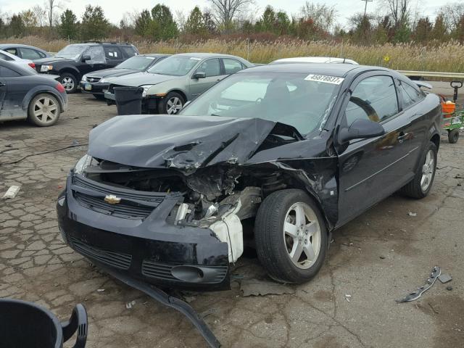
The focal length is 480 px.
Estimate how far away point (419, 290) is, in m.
3.64
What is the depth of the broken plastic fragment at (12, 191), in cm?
559.0
